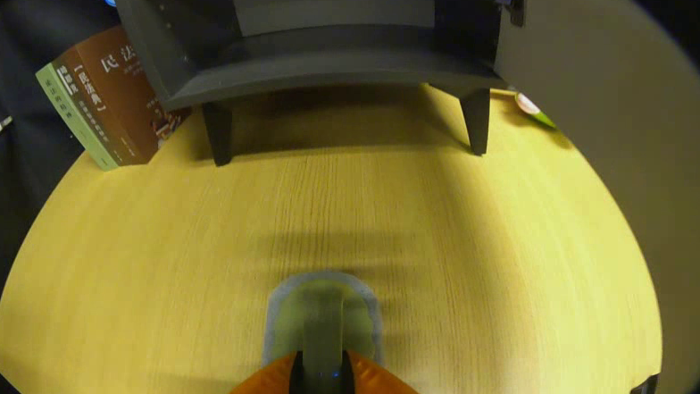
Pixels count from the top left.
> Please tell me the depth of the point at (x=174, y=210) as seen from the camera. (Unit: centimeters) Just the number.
31.2
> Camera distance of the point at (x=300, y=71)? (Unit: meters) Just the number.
0.263
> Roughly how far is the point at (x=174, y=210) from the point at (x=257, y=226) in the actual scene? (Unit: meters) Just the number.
0.124
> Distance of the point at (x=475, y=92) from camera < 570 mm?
yes
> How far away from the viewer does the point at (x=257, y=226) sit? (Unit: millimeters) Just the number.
284
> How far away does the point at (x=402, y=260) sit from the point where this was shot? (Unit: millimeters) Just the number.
247
